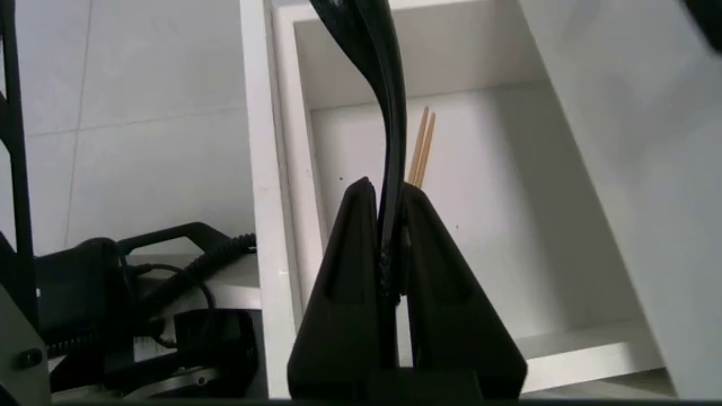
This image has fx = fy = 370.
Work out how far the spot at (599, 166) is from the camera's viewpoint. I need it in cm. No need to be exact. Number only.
20
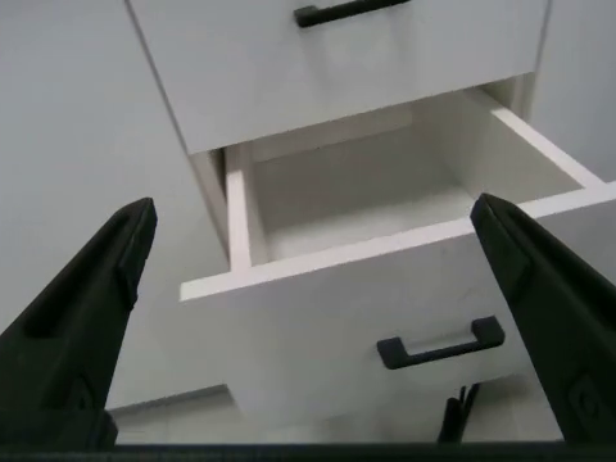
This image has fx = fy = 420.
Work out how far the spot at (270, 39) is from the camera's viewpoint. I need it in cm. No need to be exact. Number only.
38
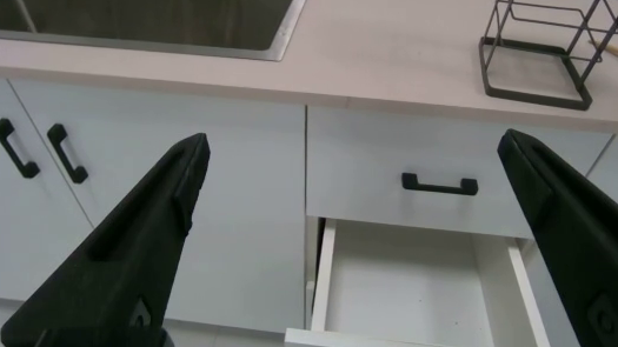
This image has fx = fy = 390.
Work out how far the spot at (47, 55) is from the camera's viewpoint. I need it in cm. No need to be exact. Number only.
50
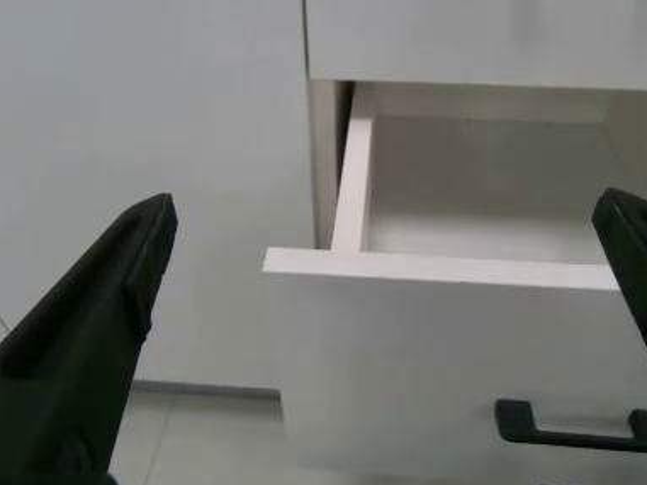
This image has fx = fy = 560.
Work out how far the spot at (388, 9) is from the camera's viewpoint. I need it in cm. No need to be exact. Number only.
38
